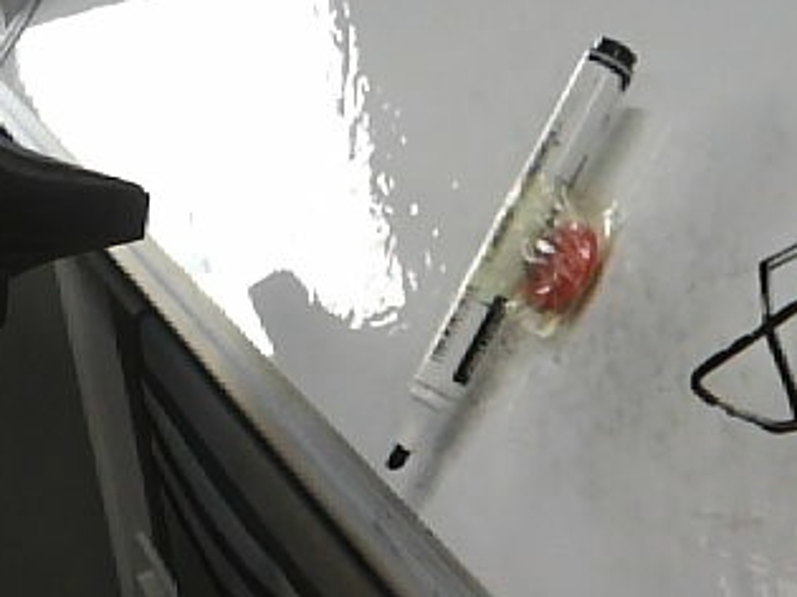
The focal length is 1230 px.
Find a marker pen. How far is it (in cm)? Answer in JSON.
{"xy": [585, 112], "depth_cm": 35.6}
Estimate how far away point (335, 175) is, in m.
0.491
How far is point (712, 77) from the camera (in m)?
0.360
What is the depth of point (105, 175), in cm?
49.1
